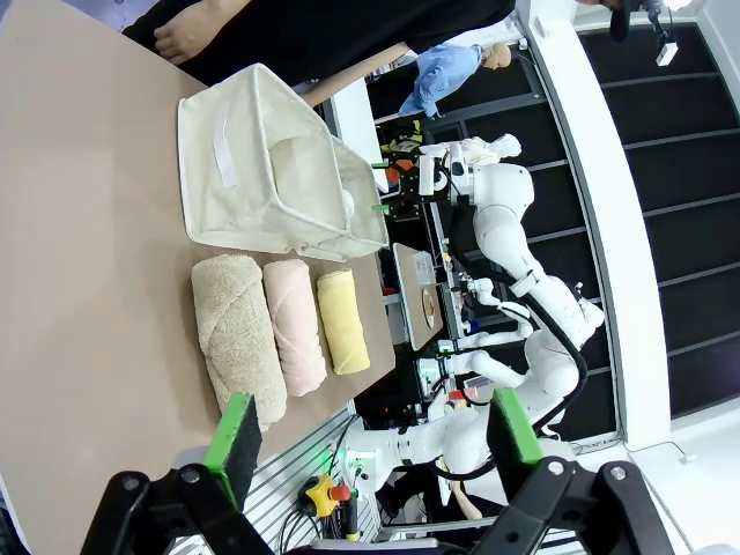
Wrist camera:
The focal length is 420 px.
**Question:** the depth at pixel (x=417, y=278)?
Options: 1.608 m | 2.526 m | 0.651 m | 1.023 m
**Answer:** 2.526 m

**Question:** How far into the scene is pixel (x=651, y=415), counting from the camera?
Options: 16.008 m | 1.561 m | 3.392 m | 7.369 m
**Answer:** 3.392 m

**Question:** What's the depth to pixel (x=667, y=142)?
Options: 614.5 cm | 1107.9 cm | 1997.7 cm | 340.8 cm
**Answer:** 340.8 cm

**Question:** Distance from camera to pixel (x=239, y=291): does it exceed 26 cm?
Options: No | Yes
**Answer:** Yes

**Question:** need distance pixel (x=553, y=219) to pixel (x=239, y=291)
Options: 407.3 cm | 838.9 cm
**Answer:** 407.3 cm

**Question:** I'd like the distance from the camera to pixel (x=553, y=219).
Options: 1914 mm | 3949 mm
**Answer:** 3949 mm

